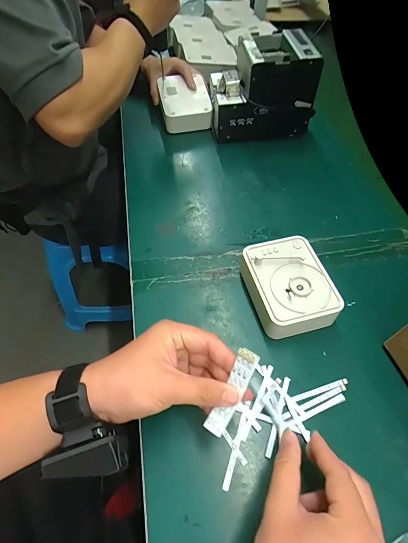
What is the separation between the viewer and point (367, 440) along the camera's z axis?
1.203 feet

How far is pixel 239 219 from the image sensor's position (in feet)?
1.75

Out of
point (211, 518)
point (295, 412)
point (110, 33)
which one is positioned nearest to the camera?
point (211, 518)

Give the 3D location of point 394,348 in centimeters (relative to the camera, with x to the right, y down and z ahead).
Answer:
(22.7, 9.2, 39.0)

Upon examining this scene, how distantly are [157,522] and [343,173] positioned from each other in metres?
0.58

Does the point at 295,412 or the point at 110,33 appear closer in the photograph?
the point at 295,412

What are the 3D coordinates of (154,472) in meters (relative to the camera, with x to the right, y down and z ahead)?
(-0.050, 0.203, 0.330)

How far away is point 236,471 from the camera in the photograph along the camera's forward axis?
33.6 cm

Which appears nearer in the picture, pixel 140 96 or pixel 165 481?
pixel 165 481

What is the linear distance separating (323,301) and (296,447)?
0.17m

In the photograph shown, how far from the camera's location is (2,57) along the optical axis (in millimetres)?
401

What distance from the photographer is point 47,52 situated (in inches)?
16.10

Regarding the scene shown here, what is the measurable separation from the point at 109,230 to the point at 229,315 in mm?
485

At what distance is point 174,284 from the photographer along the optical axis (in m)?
0.47

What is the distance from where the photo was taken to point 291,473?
0.28 meters

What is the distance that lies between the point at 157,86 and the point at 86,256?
0.46m

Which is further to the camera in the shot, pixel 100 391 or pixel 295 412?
pixel 295 412

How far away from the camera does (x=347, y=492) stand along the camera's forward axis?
252 millimetres

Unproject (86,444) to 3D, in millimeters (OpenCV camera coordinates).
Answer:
(-102, 151, 285)

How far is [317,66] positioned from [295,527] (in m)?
0.63

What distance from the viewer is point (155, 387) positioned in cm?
28.0

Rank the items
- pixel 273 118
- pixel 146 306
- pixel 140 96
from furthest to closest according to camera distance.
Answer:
pixel 140 96 → pixel 273 118 → pixel 146 306

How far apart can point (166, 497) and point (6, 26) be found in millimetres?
559
